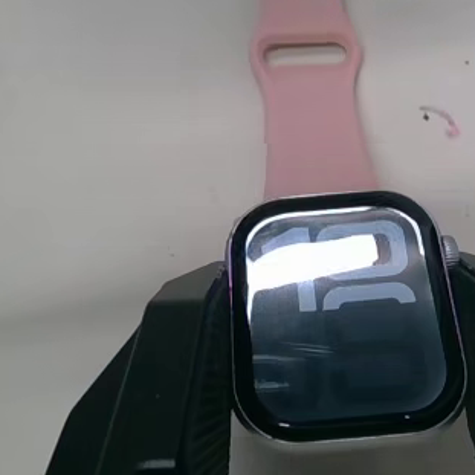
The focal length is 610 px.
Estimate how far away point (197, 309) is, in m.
0.079
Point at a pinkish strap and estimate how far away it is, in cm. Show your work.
Pixel: (313, 132)
Edges: (257, 78), (357, 68)
Apparent size = √((357 − 257)² + (78 − 68)²) = 100 px
Real size ≈ 2.3 cm
Depth = focal length × real size ÷ apparent size = 610 × 2.3 ÷ 100 = 14.0 cm
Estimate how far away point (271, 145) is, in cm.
12.6
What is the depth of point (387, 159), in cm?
12.4
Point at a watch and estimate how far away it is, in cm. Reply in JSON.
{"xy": [344, 323], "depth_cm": 8.8}
